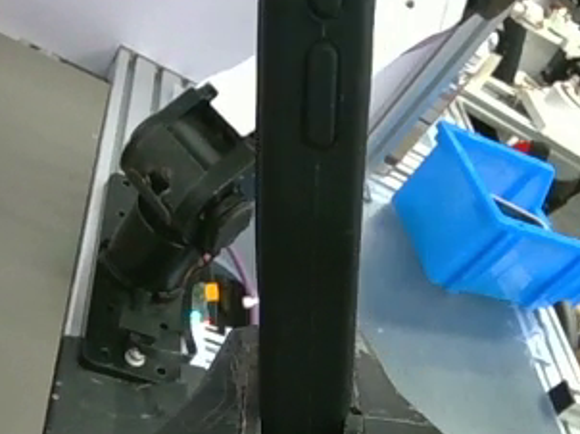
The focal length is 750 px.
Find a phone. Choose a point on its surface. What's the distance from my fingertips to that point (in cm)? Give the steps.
Where the fingertips would meet: at (306, 345), depth ≈ 14.9 cm
Phone: at (302, 171), depth ≈ 8.5 cm
Ahead = object depth − fingertip depth = 8.5 − 14.9 = -6.4 cm
Right of the fingertips ≈ -0.1 cm
Down from the fingertips ≈ -2.8 cm
Straight-line distance = √(ahead² + right² + down²) = √((-6.4)² + (-0.1)² + (-2.8)²) = 7.0 cm
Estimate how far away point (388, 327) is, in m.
0.710
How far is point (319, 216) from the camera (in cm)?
8.7
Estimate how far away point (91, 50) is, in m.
0.768
